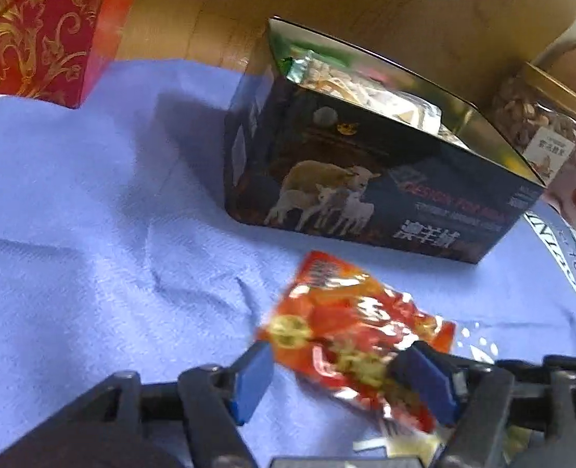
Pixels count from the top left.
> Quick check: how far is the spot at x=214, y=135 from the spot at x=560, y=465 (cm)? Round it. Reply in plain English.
Close to 25 cm.
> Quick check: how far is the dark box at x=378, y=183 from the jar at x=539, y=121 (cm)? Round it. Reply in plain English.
Close to 26 cm.
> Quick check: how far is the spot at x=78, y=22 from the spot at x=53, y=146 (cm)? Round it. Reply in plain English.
Close to 8 cm.
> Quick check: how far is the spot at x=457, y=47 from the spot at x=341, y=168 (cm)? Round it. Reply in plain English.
Close to 28 cm.
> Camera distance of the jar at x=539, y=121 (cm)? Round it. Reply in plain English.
It's about 33 cm away.
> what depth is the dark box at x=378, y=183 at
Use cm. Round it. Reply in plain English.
Somewhere near 21 cm.
